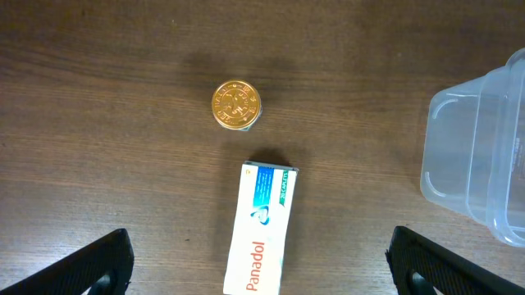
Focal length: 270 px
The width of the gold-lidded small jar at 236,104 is 4.0 cm.
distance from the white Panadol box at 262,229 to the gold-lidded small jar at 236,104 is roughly 10.9 cm
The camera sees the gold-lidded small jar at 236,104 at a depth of 21.3 cm.
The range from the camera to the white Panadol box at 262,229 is 23.1 cm.
